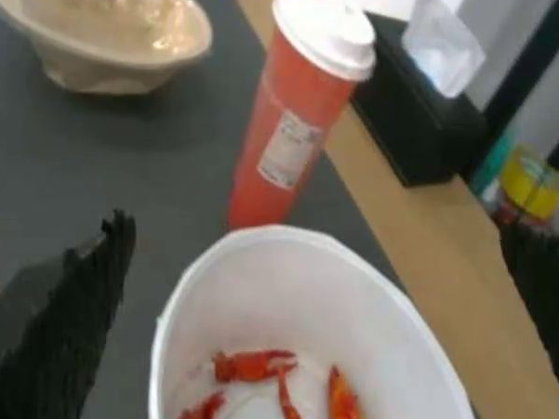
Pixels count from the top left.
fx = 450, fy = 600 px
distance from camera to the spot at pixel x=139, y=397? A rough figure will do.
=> about 34 centimetres
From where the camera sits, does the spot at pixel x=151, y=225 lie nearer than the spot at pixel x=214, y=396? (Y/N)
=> N
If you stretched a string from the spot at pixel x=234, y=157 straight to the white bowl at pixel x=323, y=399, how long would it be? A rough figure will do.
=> about 24 centimetres
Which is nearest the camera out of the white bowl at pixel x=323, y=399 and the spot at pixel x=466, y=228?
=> the white bowl at pixel x=323, y=399
